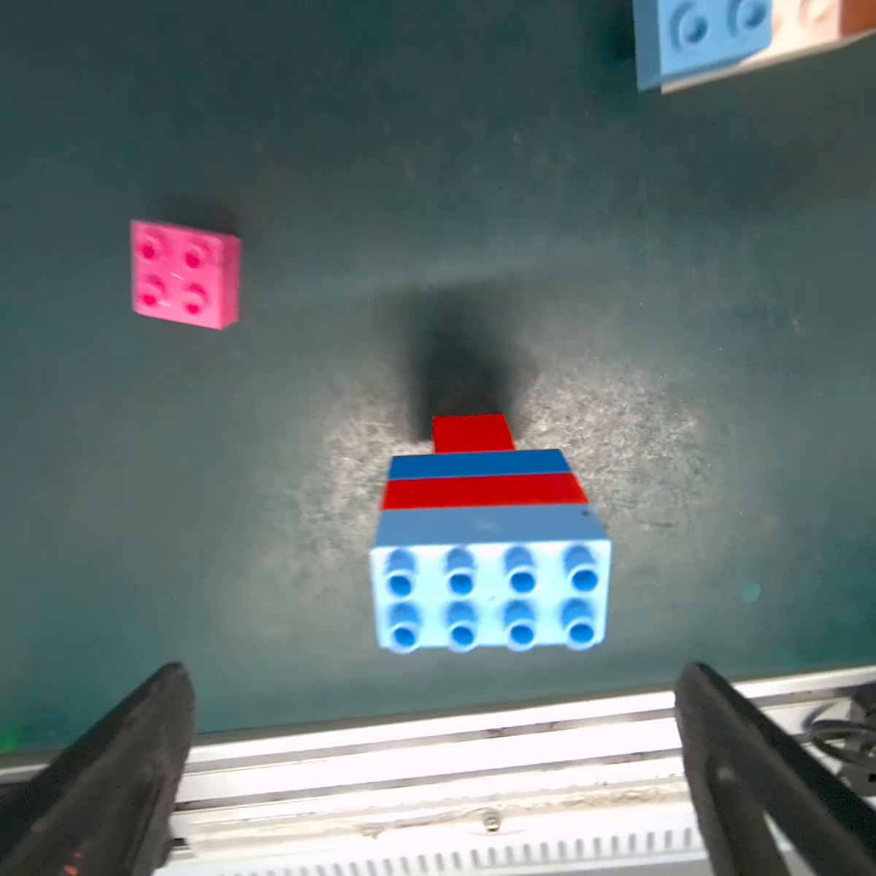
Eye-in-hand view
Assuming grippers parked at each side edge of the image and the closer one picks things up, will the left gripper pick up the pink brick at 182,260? yes
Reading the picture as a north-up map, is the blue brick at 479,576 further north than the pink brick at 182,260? no
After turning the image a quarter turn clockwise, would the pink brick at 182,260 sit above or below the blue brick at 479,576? above
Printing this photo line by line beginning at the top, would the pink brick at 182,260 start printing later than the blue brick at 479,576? no
